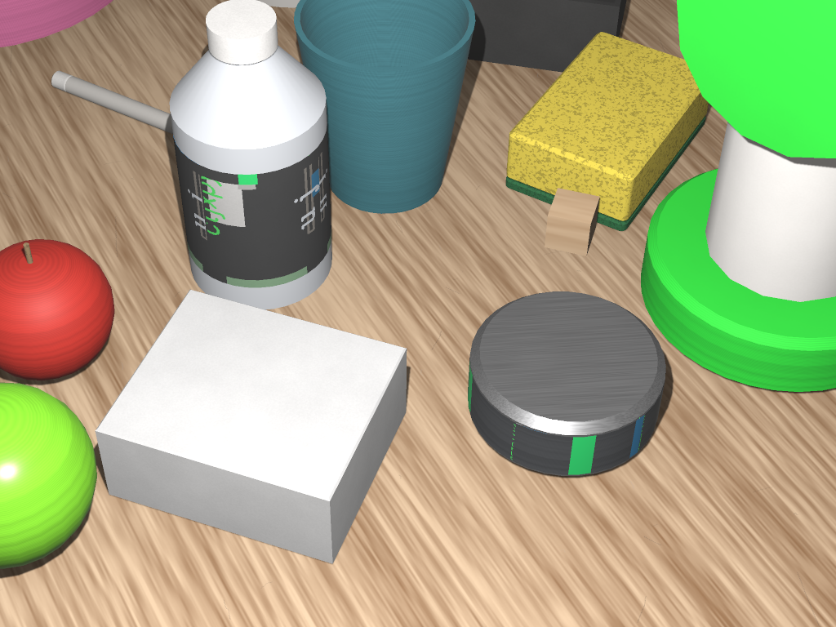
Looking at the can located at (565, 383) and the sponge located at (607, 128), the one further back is the sponge.
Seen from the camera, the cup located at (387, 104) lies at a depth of 69.5 centimetres.
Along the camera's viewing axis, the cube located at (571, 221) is 72.4 centimetres out.
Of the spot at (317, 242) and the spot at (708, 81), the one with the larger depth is the spot at (317, 242).
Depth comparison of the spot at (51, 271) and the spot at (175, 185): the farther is the spot at (175, 185).
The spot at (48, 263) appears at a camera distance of 64.4 centimetres.
